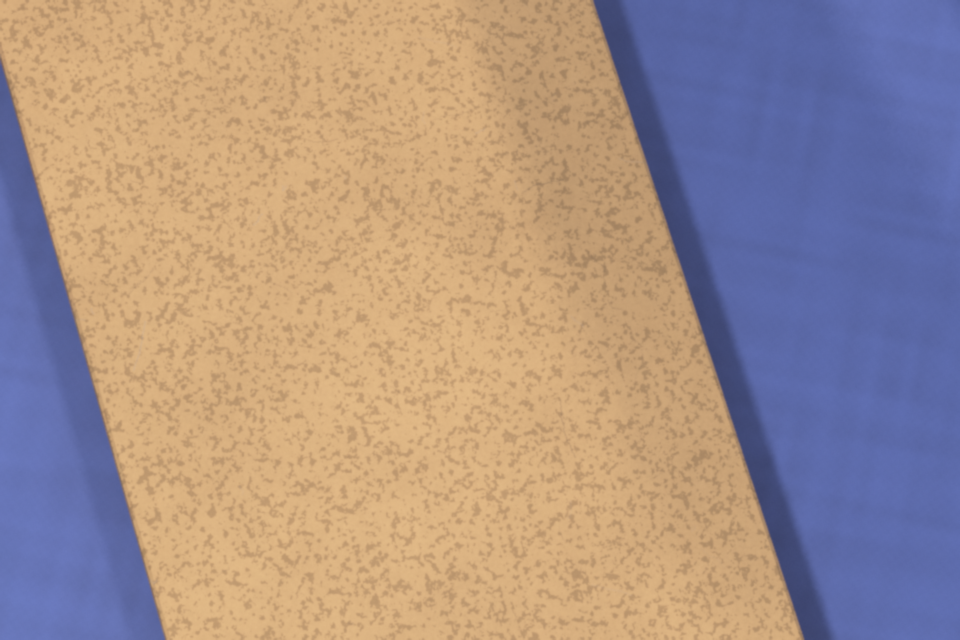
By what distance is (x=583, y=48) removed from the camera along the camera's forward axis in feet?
2.701

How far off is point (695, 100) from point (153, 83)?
0.407ft

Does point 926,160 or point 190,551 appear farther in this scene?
point 926,160

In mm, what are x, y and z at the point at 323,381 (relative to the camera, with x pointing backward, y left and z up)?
(-800, 34, -13)

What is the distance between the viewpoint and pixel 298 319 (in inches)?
31.63

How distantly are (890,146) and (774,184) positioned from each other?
0.028m

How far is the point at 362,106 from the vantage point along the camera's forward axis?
2.682ft

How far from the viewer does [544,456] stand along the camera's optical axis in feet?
2.615

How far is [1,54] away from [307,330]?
92 mm

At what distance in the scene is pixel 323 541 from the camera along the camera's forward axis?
790 millimetres

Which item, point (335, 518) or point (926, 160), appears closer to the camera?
point (335, 518)

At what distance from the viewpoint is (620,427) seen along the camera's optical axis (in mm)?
800

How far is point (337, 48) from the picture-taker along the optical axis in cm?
82.1

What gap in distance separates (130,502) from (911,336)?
179 millimetres

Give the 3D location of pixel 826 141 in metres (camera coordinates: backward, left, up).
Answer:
(-0.844, -0.079, 0.040)

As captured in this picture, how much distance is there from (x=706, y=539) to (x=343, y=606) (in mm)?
79

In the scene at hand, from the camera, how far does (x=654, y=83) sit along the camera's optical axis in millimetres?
846

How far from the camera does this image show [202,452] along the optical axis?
0.794 meters

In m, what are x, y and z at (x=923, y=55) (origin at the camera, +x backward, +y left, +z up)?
(-0.851, -0.101, 0.060)

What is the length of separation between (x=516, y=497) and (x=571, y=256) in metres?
0.055
